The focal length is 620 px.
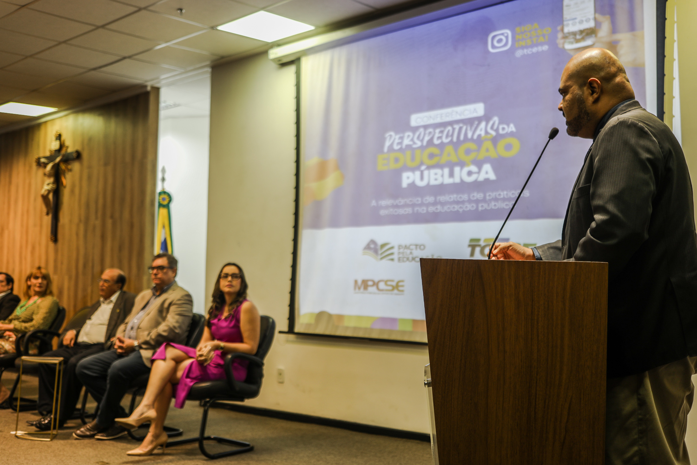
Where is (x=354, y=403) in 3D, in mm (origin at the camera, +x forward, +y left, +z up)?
(4488, -42, -1246)

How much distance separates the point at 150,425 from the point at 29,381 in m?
3.02

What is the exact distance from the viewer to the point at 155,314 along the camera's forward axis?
4320mm

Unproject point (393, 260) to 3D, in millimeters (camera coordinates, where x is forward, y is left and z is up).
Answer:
(4316, -317, -193)

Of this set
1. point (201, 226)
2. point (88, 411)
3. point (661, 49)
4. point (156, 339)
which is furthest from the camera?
point (201, 226)

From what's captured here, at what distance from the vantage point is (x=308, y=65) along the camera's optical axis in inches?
196

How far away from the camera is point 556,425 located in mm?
1316

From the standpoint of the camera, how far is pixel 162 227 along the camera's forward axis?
6781mm

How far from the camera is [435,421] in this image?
142 cm

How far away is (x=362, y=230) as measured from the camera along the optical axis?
452 centimetres

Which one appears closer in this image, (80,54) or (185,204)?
(80,54)

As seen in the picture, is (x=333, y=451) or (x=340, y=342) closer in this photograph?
(x=333, y=451)

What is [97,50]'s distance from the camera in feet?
17.9

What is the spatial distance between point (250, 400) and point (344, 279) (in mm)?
1439

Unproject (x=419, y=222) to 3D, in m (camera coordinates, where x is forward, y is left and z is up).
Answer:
(4.22, -0.49, 0.07)

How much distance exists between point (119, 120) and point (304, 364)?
3709 mm

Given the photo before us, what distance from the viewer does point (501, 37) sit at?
155 inches

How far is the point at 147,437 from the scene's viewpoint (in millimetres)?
3711

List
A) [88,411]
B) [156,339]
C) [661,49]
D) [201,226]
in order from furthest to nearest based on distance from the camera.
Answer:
[201,226], [88,411], [156,339], [661,49]

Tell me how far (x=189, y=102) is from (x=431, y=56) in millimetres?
3776

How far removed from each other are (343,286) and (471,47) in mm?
1893

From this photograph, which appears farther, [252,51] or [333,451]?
[252,51]

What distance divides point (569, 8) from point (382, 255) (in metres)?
1.97
